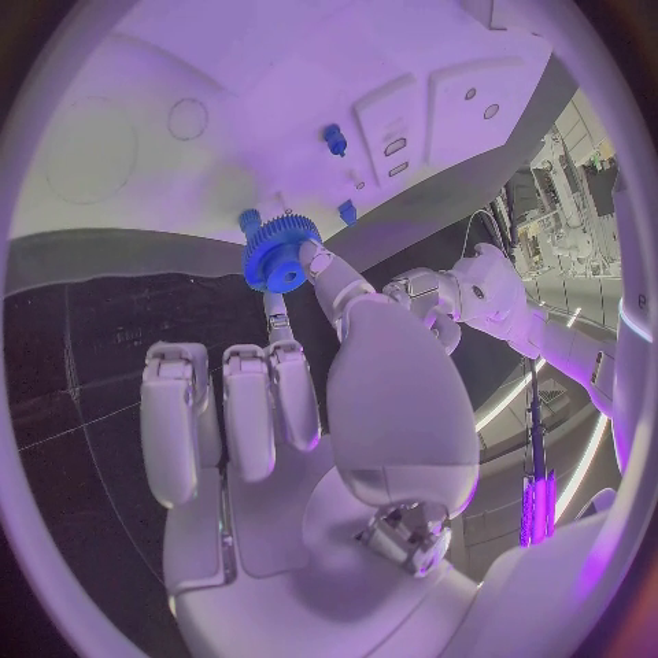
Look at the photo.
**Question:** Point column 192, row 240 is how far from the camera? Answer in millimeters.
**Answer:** 153 millimeters.

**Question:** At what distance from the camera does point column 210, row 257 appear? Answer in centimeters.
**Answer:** 19.6 centimeters.

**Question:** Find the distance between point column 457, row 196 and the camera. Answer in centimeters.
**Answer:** 29.4 centimeters.

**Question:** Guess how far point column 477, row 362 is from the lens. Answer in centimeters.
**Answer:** 93.8 centimeters.

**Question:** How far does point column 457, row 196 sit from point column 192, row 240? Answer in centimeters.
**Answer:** 47.0 centimeters.

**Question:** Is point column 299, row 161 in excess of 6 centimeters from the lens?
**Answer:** Yes.

